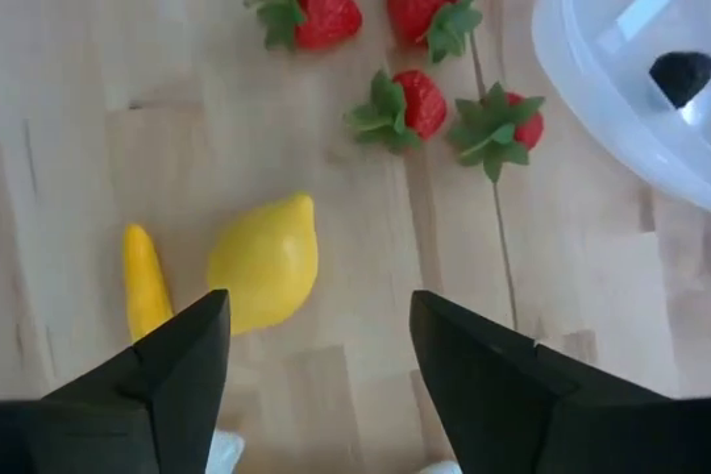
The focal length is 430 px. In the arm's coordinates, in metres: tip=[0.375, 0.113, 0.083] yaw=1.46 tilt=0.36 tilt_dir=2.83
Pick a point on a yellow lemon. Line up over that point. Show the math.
Yellow lemon: at (265, 275)
Spot straight below the gripper: (308, 282)
Error right in the image ≈ -0.016 m
Error up in the image ≈ 0.003 m
Image right, in the arm's axes = (cos(yaw), sin(yaw)) = (cos(1.46), sin(1.46)) = (0.111, 0.994)
Image up, in the arm's axes = (-sin(yaw), cos(yaw)) = (-0.994, 0.111)
Move = error right * image right + error up * image up = -0.016 * (0.111, 0.994) + 0.003 * (-0.994, 0.111) = (-0.005, -0.016) m
New position = tip + move = (0.375, 0.113) + (-0.005, -0.016) = (0.370, 0.097) m
Length of the move = sqrt((-0.005)^2 + (-0.016)^2) = 0.017 m
Lined up before the move (within 0.02 m)? 0.017 < 0.02, so yes
